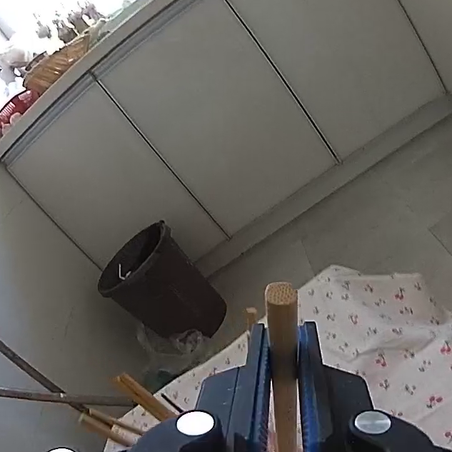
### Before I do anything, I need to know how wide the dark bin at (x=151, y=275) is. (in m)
Best guess: 0.214 metres.

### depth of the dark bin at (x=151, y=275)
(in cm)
It's about 106.1 centimetres away.

